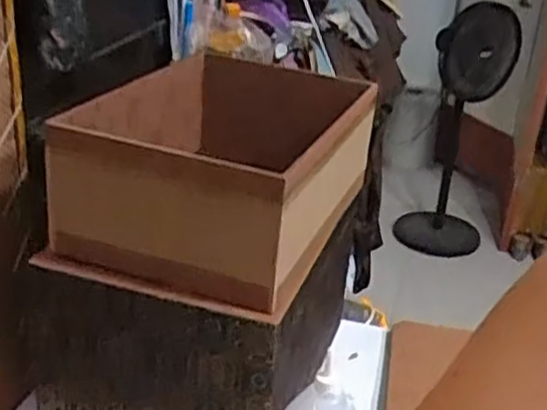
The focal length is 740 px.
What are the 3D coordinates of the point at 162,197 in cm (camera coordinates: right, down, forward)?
(-10.1, -0.7, 68.2)

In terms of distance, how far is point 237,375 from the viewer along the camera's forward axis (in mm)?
713

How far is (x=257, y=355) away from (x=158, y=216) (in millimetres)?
160

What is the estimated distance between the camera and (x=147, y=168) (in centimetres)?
65.3

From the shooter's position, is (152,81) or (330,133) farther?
(152,81)

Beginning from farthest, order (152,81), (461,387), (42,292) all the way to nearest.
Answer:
(152,81) → (42,292) → (461,387)

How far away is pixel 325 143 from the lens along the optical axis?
0.748m

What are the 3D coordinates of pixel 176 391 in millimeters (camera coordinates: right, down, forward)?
(-97, 188, 753)

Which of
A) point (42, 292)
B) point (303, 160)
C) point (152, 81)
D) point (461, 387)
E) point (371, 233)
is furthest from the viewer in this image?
point (371, 233)

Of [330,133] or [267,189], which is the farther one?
[330,133]

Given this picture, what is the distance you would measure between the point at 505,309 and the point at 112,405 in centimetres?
62.0

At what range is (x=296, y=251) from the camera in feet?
2.391

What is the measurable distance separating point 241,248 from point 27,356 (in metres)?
0.264

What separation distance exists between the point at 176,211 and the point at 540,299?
497 millimetres

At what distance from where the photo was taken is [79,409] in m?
0.805

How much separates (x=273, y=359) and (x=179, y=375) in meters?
0.108

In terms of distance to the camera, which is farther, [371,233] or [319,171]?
[371,233]

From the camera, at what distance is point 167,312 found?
70.5 cm

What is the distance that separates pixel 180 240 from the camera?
0.735 metres

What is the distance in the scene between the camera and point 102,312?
0.740m

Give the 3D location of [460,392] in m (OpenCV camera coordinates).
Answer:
(0.064, 0.064, 0.252)

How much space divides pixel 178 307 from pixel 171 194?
0.350ft

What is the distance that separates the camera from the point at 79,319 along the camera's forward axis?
0.755 m
